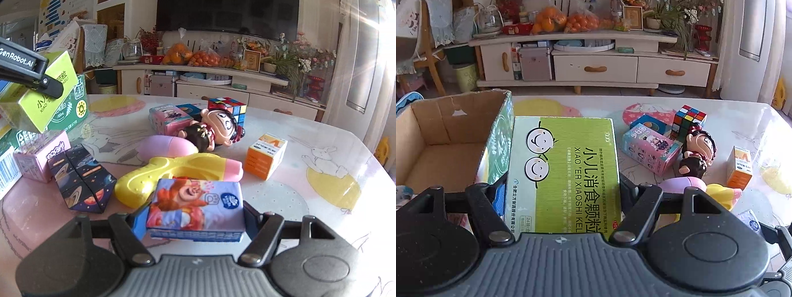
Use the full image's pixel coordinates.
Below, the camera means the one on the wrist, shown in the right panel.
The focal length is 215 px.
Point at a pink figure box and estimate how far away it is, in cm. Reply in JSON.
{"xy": [650, 150], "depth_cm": 27.9}
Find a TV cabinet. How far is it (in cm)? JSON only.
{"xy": [589, 67], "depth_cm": 128.5}
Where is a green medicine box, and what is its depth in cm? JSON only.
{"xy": [563, 170], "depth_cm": 11.1}
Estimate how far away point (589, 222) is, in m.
0.098
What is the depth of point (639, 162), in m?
0.300
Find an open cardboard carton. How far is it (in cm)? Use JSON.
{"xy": [432, 142], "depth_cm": 36.0}
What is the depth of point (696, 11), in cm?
107.3
